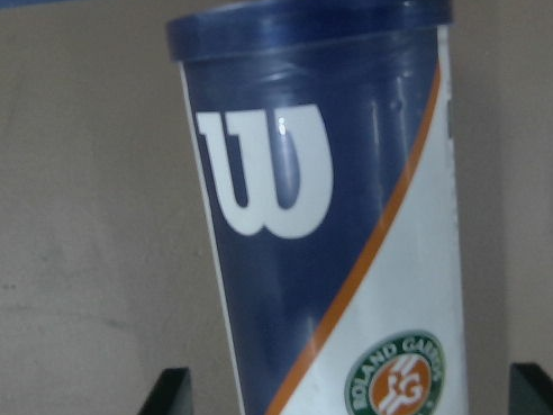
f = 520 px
gap fingertips the can located at (319, 91) (cm) = 9.2
